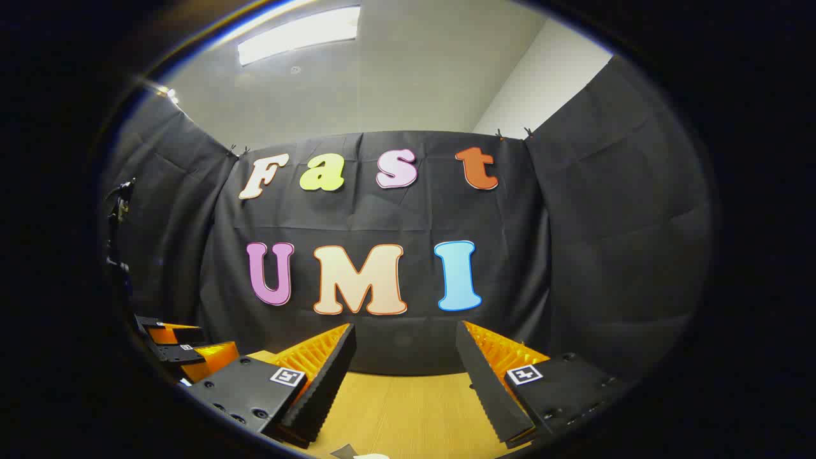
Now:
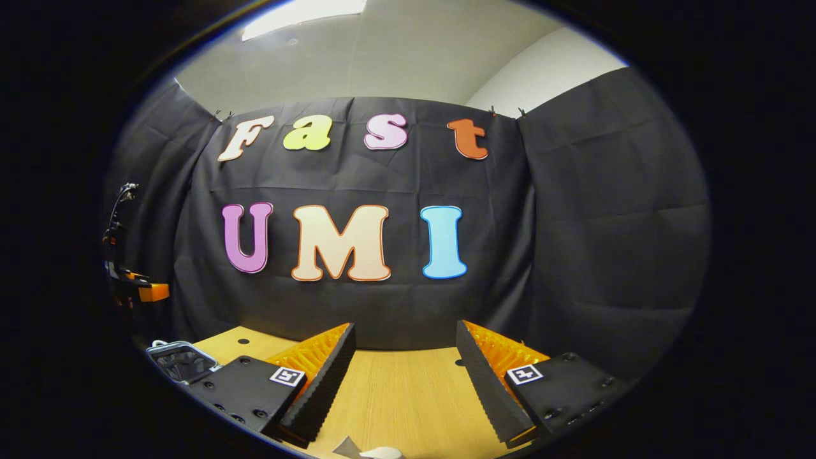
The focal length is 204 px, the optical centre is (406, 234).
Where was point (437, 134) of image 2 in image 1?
[446, 167]
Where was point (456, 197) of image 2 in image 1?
[468, 231]
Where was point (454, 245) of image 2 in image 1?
[468, 278]
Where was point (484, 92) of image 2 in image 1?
[491, 113]
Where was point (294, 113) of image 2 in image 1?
[307, 151]
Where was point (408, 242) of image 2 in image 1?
[423, 278]
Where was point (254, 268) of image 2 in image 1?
[278, 301]
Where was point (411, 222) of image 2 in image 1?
[425, 259]
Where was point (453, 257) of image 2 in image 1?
[468, 290]
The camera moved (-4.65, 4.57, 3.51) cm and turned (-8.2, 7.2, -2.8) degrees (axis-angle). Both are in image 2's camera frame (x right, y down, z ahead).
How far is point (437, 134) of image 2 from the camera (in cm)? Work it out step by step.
In image 1: (446, 167)
Lens distortion: too large to triangulate
Estimated depth ≈ 84.4 cm
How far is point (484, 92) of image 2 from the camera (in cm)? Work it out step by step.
In image 1: (491, 113)
Lens distortion: too large to triangulate
Estimated depth ≈ 158.5 cm
